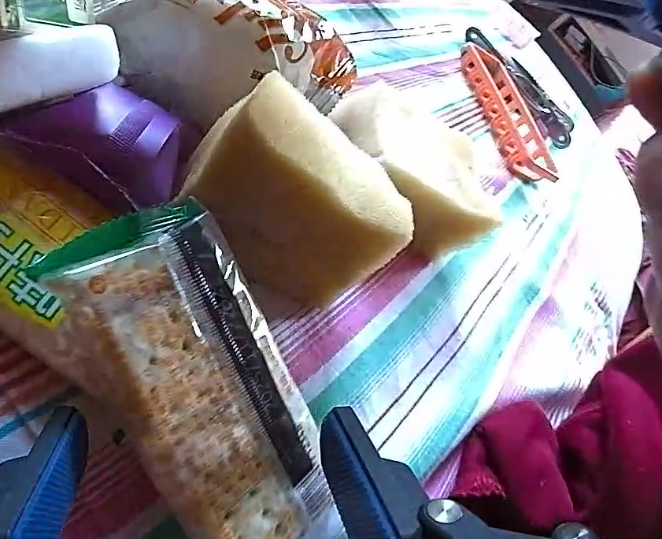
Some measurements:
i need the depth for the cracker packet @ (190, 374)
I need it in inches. 4 inches
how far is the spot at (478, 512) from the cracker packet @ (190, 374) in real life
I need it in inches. 6 inches
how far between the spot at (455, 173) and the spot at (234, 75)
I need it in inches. 4 inches
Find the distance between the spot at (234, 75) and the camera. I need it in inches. 7 inches
